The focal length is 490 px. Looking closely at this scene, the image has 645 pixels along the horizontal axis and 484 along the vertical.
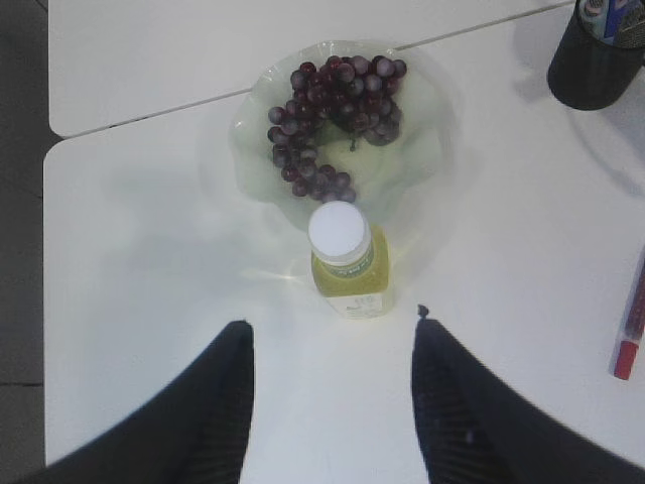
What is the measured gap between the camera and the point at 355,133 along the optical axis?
539 millimetres

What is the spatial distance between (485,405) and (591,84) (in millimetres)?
511

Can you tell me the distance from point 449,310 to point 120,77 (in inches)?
19.97

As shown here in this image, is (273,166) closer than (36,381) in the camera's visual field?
Yes

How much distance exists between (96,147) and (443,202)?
432 mm

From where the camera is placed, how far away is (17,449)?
952mm

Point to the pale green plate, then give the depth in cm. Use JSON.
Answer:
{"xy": [252, 152], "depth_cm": 54.1}

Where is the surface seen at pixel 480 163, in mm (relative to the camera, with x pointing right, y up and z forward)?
(169, 67, 537)

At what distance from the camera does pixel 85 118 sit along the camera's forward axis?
644 millimetres

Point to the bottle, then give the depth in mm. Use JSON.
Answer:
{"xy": [346, 265], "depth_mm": 335}

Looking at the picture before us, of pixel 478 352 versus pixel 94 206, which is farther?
pixel 94 206

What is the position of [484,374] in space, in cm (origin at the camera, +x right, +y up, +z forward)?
(3.0, -2.7, 9.2)

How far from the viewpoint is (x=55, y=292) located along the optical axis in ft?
1.886

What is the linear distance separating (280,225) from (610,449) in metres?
0.375

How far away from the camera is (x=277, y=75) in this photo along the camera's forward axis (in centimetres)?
55.1

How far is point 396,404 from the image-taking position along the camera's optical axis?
47.5 centimetres

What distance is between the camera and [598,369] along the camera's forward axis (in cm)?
45.7

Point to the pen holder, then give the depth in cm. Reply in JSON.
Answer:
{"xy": [599, 61], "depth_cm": 46.4}

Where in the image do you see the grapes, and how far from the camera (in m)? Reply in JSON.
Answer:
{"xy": [333, 112], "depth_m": 0.517}

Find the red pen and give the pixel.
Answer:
(633, 323)

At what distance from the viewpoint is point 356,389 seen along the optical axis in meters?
0.485

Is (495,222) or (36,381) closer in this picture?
(495,222)
